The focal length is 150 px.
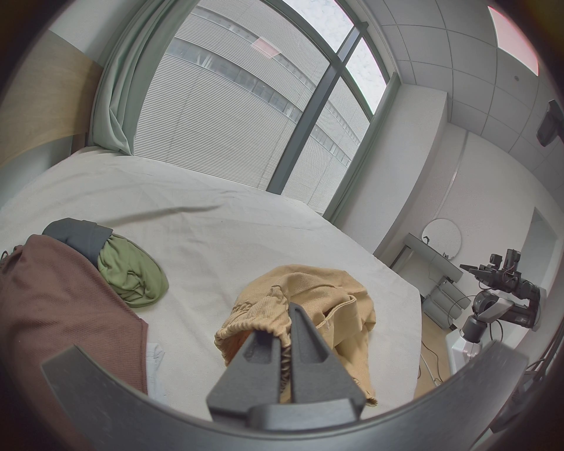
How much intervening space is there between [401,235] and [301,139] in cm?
200.0

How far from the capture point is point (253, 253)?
43.0 cm

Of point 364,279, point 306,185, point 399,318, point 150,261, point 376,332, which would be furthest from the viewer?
point 306,185

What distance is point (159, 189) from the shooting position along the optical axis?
477 mm

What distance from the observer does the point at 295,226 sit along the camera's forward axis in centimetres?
82.5

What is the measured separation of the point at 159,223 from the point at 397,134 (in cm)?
262.2

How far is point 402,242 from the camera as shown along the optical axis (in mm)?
1924

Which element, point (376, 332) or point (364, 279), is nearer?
point (376, 332)

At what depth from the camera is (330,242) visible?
843 mm

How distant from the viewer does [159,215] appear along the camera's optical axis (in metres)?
0.355

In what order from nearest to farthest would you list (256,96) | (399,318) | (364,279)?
1. (399,318)
2. (364,279)
3. (256,96)

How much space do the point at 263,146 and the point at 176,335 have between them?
1406 mm

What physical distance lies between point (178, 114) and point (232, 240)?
98.6cm

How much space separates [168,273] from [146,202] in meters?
0.288

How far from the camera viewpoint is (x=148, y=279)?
18.2 cm

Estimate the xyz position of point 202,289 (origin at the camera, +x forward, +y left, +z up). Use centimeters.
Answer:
(25.3, 14.7, -11.8)

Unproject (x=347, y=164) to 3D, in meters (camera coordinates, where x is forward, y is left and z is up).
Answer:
(1.950, -0.928, 0.860)

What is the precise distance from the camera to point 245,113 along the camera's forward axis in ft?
3.292

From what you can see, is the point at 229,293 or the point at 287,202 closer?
the point at 229,293

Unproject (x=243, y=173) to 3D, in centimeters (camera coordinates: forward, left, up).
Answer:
(129.1, 34.0, 47.1)

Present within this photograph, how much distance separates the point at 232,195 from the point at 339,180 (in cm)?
169.5

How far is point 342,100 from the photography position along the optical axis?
53.53 inches

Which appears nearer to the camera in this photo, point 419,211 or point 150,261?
point 150,261
